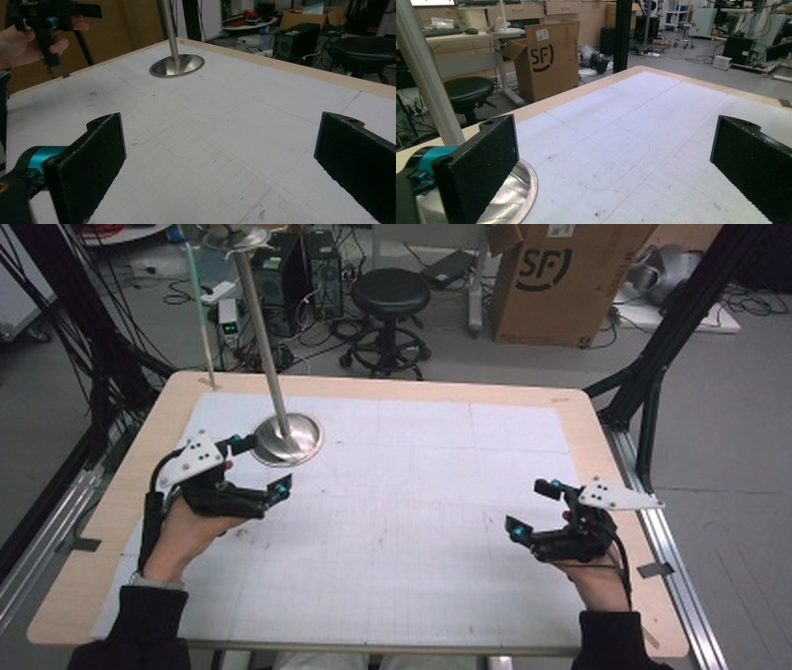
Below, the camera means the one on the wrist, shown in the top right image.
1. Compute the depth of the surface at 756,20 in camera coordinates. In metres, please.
2.928m
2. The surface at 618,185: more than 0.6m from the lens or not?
no
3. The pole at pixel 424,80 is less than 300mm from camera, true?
yes
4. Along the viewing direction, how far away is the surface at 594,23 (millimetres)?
3333mm
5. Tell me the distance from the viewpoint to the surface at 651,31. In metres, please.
4.199m
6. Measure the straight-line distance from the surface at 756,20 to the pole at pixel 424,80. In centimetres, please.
395.6cm
